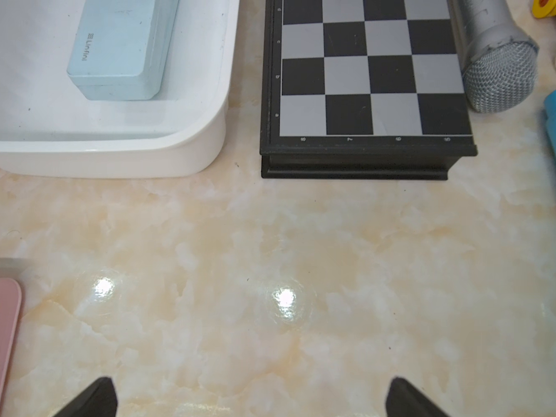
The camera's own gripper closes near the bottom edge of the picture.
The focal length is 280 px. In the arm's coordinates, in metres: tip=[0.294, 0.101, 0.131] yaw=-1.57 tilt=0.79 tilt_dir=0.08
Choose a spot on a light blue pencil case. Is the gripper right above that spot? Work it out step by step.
Light blue pencil case: at (115, 68)
Where the gripper would land: (265, 368)
Error right in the image: about -0.118 m
Error up in the image: about 0.209 m
Image right, in the arm's axes = (cos(yaw), sin(yaw)) = (cos(-1.57), sin(-1.57)) = (0.001, -1.000)
Image up, in the arm's axes = (-sin(yaw), cos(yaw)) = (1.000, 0.001)
Move = error right * image right + error up * image up = -0.118 * (0.001, -1.000) + 0.209 * (1.000, 0.001) = (0.209, 0.118) m
Goal = tip + move = (0.294, 0.101) + (0.209, 0.118) = (0.503, 0.219) m
Distance to move = sqrt(0.209^2 + 0.118^2) = 0.240 m
Lined up (within 0.02 m)? 0.240 >= 0.02, so no
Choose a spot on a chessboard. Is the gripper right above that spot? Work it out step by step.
Chessboard: at (365, 113)
Where the gripper would land: (265, 368)
Error right in the image: about 0.081 m
Error up in the image: about 0.178 m
Image right, in the arm's axes = (cos(yaw), sin(yaw)) = (cos(-1.57), sin(-1.57)) = (0.001, -1.000)
Image up, in the arm's axes = (-sin(yaw), cos(yaw)) = (1.000, 0.001)
Move = error right * image right + error up * image up = 0.081 * (0.001, -1.000) + 0.178 * (1.000, 0.001) = (0.178, -0.081) m
Goal = tip + move = (0.294, 0.101) + (0.178, -0.081) = (0.472, 0.020) m
Distance to move = sqrt(0.178^2 + (-0.081)^2) = 0.196 m
Lined up (within 0.02 m)? 0.196 >= 0.02, so no
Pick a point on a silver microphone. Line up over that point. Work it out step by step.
Silver microphone: at (498, 50)
Where the gripper would land: (265, 368)
Error right in the image: about 0.185 m
Error up in the image: about 0.221 m
Image right, in the arm's axes = (cos(yaw), sin(yaw)) = (cos(-1.57), sin(-1.57)) = (0.001, -1.000)
Image up, in the arm's axes = (-sin(yaw), cos(yaw)) = (1.000, 0.001)
Move = error right * image right + error up * image up = 0.185 * (0.001, -1.000) + 0.221 * (1.000, 0.001) = (0.221, -0.185) m
Goal = tip + move = (0.294, 0.101) + (0.221, -0.185) = (0.515, -0.084) m
Distance to move = sqrt(0.221^2 + (-0.185)^2) = 0.288 m
Lined up to begin with (within 0.02 m)? 0.288 >= 0.02, so no
